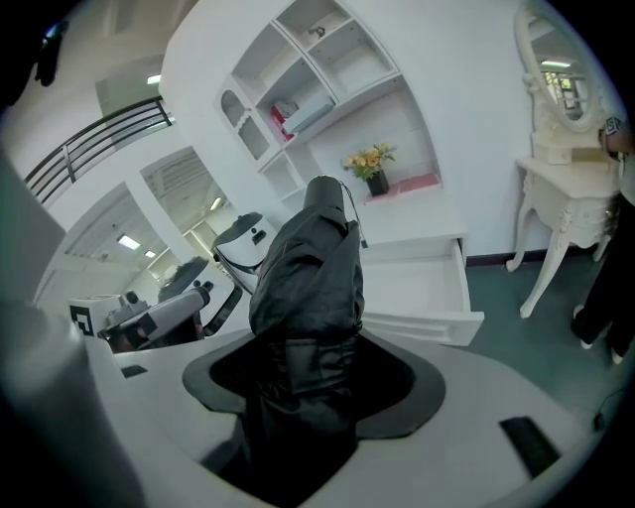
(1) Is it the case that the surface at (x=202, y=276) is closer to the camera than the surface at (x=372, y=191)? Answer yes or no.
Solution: no
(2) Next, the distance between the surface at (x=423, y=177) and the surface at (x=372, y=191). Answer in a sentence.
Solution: Going straight from the surface at (x=423, y=177) to the surface at (x=372, y=191) covers 30.3 centimetres.
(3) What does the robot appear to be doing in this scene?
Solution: It seems to be working at a white cabinet, perhaps opening or closing part of it or handling something there.
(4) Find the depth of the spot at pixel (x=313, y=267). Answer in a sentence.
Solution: Relative to the camera, the spot at pixel (x=313, y=267) sits at a depth of 9.3 centimetres.
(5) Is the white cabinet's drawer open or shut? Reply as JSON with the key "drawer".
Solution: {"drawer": "open"}
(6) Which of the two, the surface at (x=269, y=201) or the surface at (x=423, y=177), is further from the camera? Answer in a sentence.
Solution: As for the surface at (x=269, y=201) and the surface at (x=423, y=177), the farther away is the surface at (x=269, y=201).
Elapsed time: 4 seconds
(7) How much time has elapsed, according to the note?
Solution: The elapsed time is 4 seconds.
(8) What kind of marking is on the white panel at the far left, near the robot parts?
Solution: A black-and-white square marker
